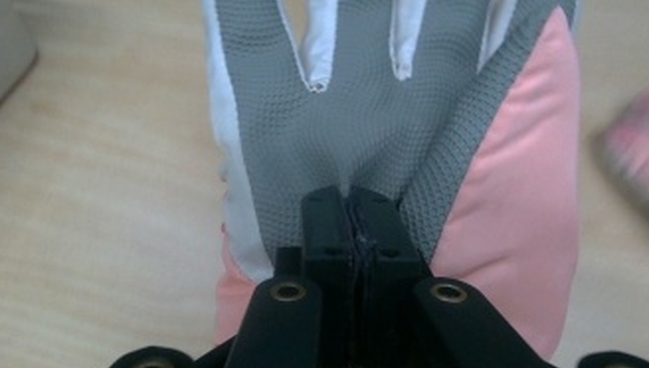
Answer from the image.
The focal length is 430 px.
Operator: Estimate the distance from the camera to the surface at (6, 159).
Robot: 24.4 centimeters.
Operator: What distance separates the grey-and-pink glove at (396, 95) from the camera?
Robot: 12.8 centimeters.
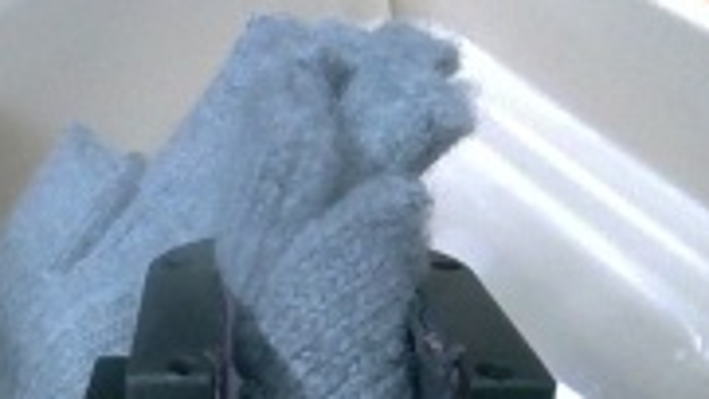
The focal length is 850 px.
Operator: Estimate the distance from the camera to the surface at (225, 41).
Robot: 24.9 centimeters.
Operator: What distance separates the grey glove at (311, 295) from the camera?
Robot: 9.0 centimeters.
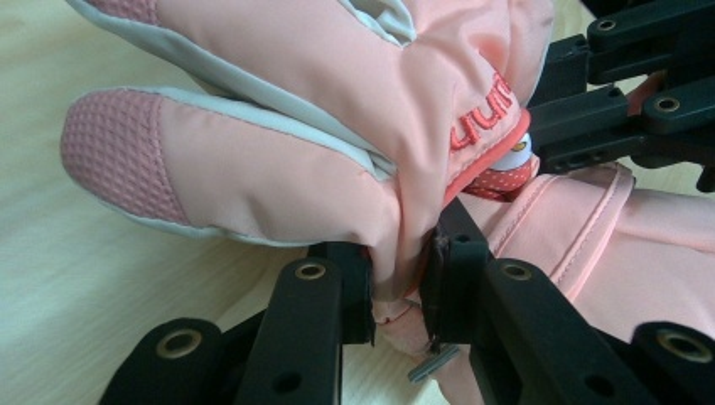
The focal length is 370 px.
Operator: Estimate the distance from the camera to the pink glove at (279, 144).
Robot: 7.6 centimeters.
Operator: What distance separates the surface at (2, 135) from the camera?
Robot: 14.6 centimeters.
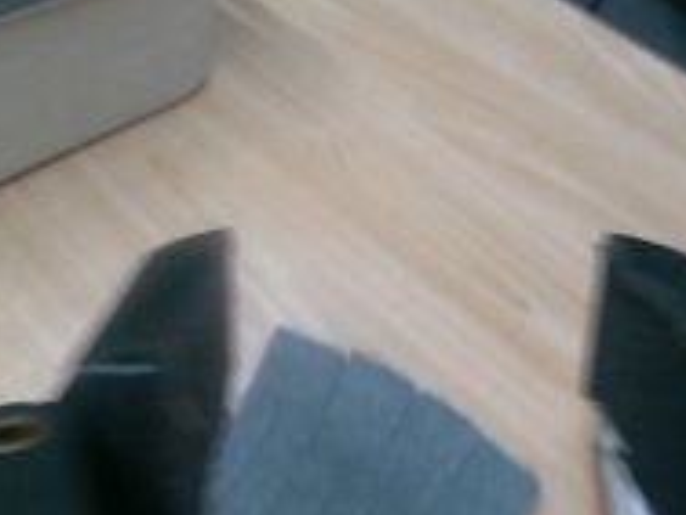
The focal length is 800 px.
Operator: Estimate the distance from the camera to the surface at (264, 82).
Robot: 34.8 centimeters.
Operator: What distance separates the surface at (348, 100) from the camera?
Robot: 34.9 centimeters.
